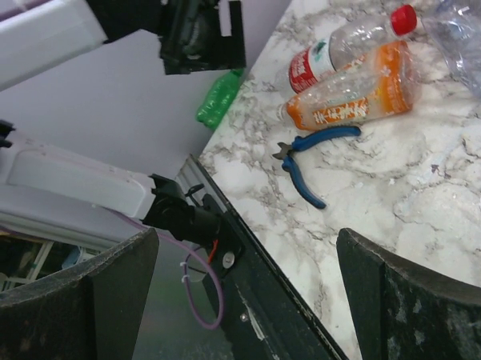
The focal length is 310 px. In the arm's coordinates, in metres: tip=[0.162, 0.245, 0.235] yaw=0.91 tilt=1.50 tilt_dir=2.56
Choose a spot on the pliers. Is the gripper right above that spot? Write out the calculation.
Pliers: pixel (301, 144)
Spot straight below the gripper: (435, 311)
Offset right in the image ≈ -0.105 m
Offset up in the image ≈ 0.256 m
Image right, in the arm's axes = (cos(yaw), sin(yaw)) = (cos(0.91), sin(0.91)) = (0.614, 0.790)
Image up, in the arm's axes = (-sin(yaw), cos(yaw)) = (-0.790, 0.614)
Move = offset right × image right + offset up × image up = -0.105 × (0.614, 0.790) + 0.256 × (-0.790, 0.614) = (-0.267, 0.074) m
Goal = tip + move = (0.162, 0.245) + (-0.267, 0.074) = (-0.105, 0.319) m
Distance to move = √((-0.267)² + 0.074²) = 0.277 m
Lined up (within 0.02 m)? 0.277 ≥ 0.02, so no
